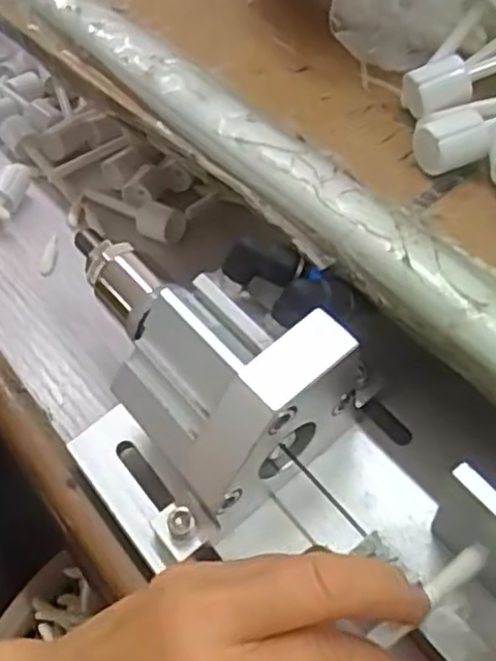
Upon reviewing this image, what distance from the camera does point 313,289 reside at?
0.257m

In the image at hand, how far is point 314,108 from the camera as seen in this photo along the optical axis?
0.320 metres

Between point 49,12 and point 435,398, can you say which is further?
point 49,12

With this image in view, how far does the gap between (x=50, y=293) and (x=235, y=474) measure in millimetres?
192

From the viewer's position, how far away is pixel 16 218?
0.429 meters

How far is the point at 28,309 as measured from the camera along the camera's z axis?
0.389 metres

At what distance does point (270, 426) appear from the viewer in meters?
0.240

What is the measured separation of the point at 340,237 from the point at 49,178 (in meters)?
0.243

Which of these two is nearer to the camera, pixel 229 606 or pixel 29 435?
pixel 229 606

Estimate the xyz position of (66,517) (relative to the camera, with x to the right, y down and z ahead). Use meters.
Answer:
(-0.078, 0.080, 0.310)

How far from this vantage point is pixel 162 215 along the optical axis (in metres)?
0.407

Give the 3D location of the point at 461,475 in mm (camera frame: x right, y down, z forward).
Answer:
(64, 44, 226)

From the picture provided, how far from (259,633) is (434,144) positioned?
0.622ft

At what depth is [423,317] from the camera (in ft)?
0.809

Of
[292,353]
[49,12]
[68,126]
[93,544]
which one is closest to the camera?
[292,353]

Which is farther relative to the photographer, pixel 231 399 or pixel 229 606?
pixel 231 399

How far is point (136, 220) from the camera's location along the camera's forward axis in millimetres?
410

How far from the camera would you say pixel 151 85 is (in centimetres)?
32.3

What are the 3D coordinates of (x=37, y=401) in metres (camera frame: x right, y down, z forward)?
(-0.101, 0.034, 0.345)

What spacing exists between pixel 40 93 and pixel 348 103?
25.7 centimetres

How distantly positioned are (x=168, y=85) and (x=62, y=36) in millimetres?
83

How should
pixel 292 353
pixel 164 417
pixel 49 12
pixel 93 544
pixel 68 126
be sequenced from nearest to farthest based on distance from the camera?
pixel 292 353, pixel 164 417, pixel 93 544, pixel 49 12, pixel 68 126

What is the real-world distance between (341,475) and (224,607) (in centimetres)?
10.5
